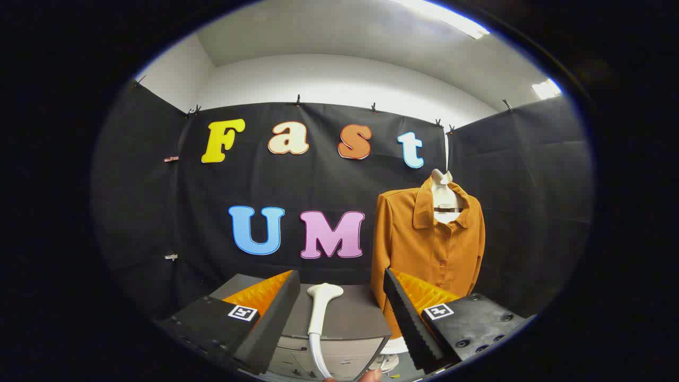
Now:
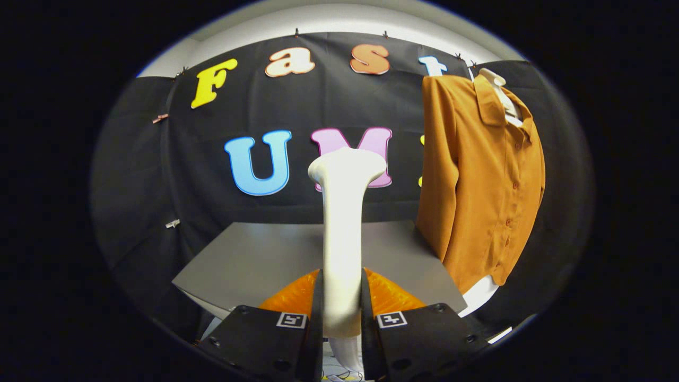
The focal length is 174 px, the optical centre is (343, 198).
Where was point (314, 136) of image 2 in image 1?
[302, 216]
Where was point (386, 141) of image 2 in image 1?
[359, 223]
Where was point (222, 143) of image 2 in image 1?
[227, 206]
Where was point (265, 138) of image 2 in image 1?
[263, 211]
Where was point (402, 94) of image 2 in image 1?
[377, 178]
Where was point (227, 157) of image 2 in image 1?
[230, 219]
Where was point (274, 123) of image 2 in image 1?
[271, 200]
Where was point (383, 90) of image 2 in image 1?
[362, 174]
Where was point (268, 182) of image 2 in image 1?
[262, 246]
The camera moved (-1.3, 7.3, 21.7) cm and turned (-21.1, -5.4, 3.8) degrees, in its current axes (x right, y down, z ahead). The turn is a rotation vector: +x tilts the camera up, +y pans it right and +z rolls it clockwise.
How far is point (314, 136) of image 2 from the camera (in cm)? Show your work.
Same point in image 1: (302, 216)
Lens distortion: too large to triangulate
Estimated depth ≈ 69.3 cm
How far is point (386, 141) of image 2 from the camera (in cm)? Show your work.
Same point in image 1: (359, 223)
Lens distortion: too large to triangulate
Estimated depth ≈ 74.1 cm
